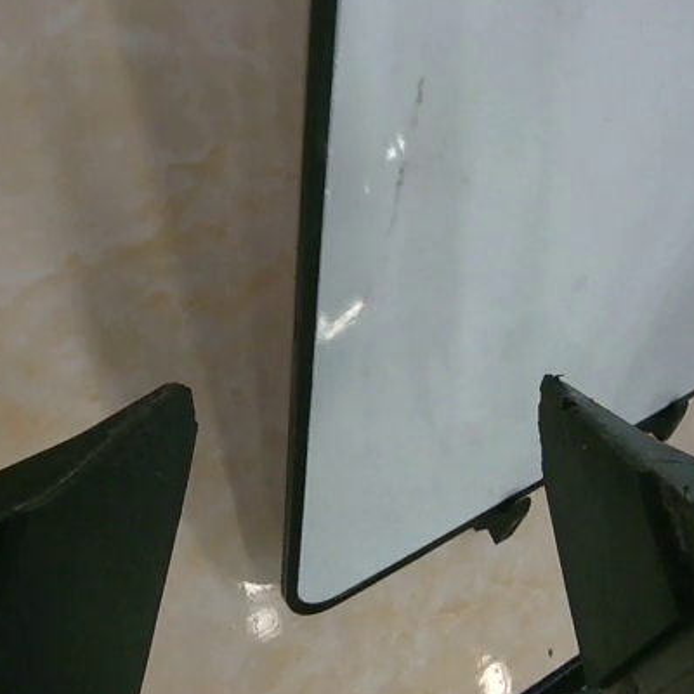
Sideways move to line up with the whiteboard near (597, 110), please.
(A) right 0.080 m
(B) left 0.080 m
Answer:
A
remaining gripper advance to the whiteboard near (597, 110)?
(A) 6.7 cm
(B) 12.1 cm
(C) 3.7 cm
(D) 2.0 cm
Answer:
B
